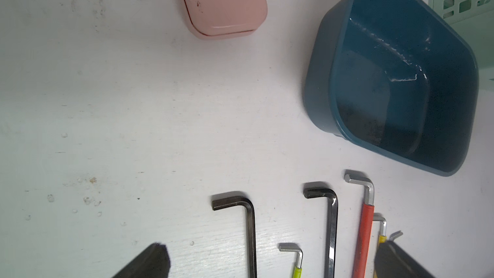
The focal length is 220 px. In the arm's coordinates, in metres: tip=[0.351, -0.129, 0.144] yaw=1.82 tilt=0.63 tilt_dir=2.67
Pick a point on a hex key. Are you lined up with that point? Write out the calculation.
Hex key: at (236, 200)
Going straight down, the gripper lands at: (214, 182)
Gap right in the image ≈ 0.021 m
Gap up in the image ≈ -0.017 m
Image right, in the arm's axes = (cos(yaw), sin(yaw)) = (cos(1.82), sin(1.82)) = (-0.247, 0.969)
Image up, in the arm's axes = (-sin(yaw), cos(yaw)) = (-0.969, -0.247)
Move = gap right · image right + gap up · image up = 0.021 · (-0.247, 0.969) + (-0.017) · (-0.969, -0.247) = (0.011, 0.025) m
Goal = tip + move = (0.351, -0.129) + (0.011, 0.025) = (0.362, -0.104) m
Length of the move = √(0.011² + 0.025²) = 0.027 m
Lined up (within 0.02 m)? 0.027 ≥ 0.02, so no
